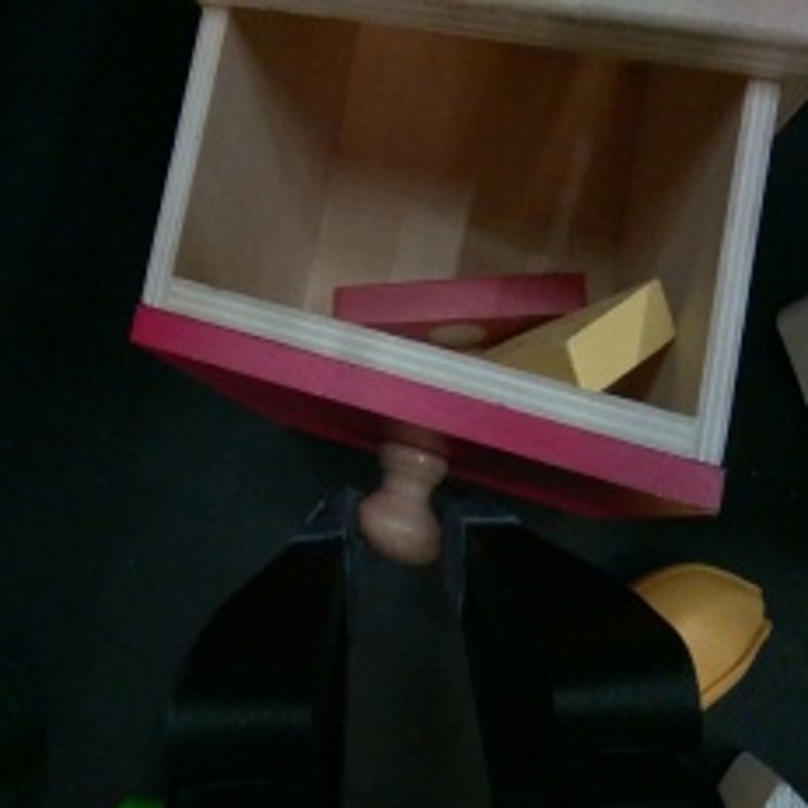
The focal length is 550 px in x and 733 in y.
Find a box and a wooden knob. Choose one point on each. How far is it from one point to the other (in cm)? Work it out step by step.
Box: pixel (337, 145), depth: about 17.8 cm
Wooden knob: pixel (400, 522), depth: about 12.4 cm
Gap across the image: about 8.9 cm
Depth gap = 17.8 - 12.4 = 5.4 cm
Total distance = sqrt(gap across the image^2 + depth gap^2) = sqrt(8.9^2 + 5.4^2) = 10.4 cm
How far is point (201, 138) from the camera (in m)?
0.106
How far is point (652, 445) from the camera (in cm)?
9.1
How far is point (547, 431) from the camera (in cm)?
9.3
